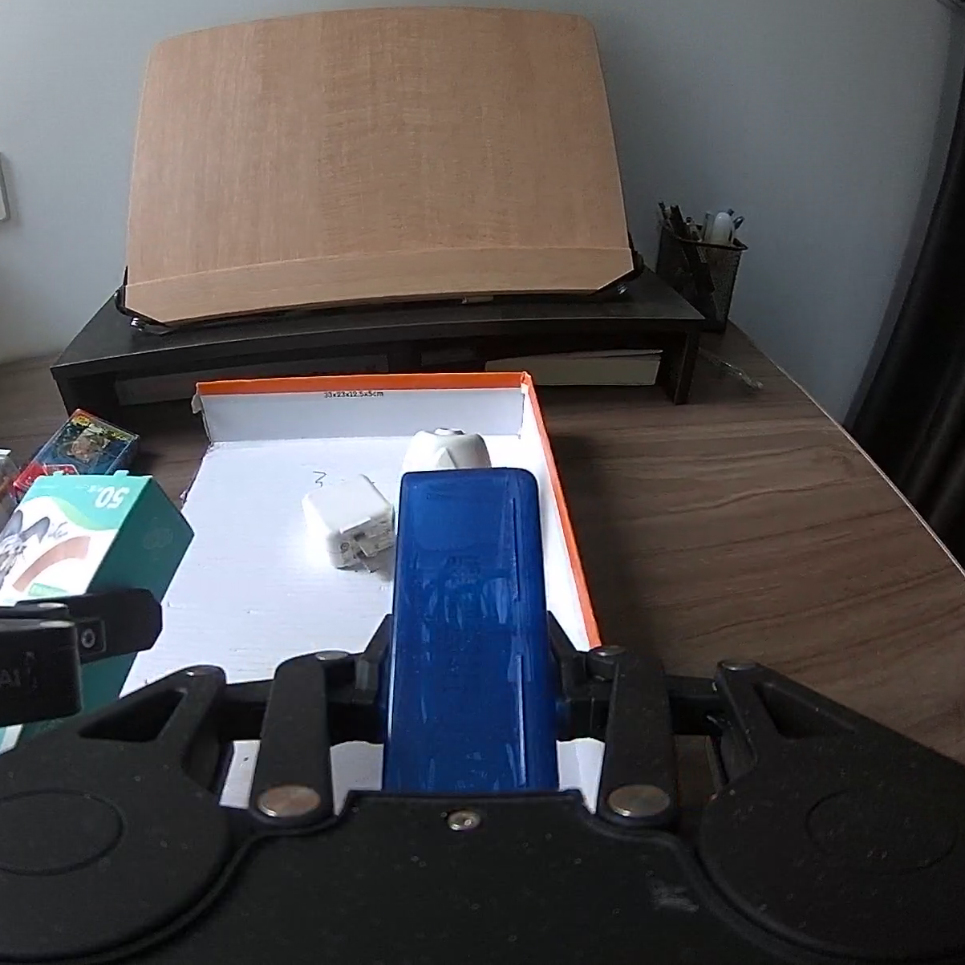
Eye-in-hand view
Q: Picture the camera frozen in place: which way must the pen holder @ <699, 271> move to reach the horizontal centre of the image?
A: left
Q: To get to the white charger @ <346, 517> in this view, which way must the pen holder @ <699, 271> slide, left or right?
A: left
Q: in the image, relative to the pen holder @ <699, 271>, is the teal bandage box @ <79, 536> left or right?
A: left
